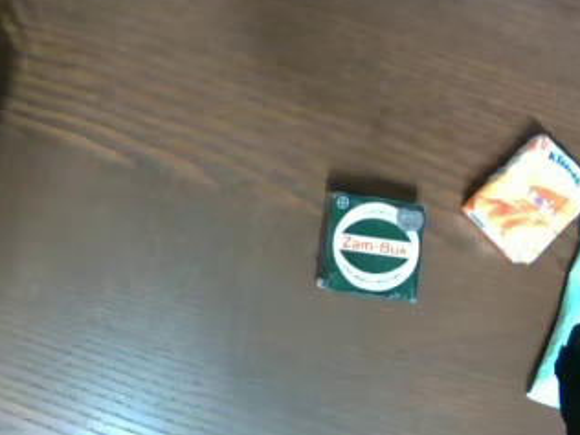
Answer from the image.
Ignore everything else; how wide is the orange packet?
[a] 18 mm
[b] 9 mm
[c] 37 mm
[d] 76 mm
[d]
